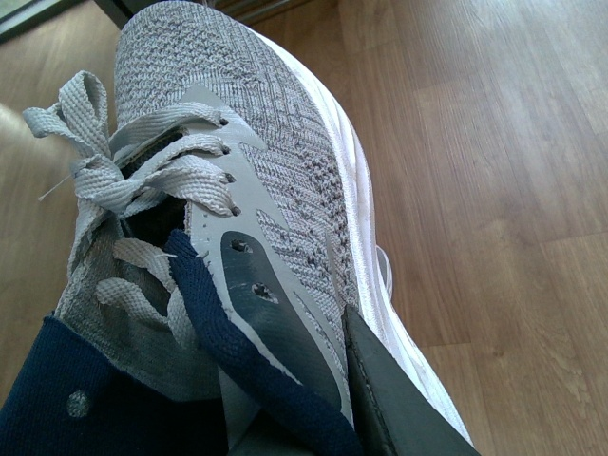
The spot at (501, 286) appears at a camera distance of 53.3 centimetres.
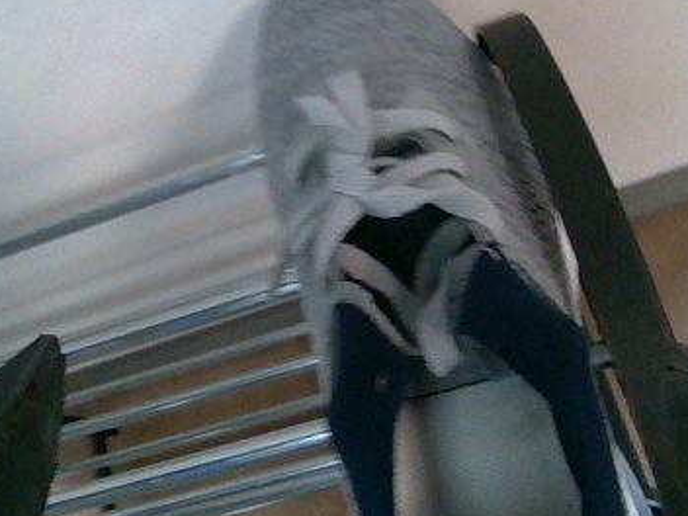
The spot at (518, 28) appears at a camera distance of 21.9 centimetres.
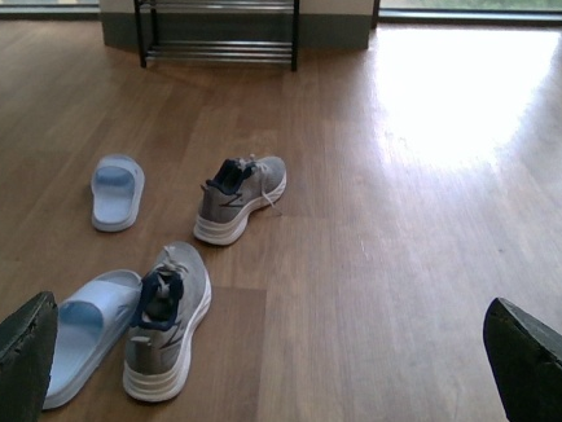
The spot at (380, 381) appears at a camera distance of 70.0 centimetres.
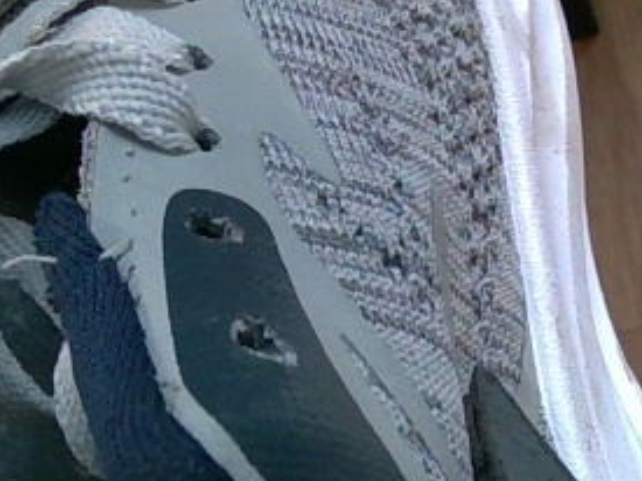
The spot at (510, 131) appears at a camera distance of 12.9 centimetres.
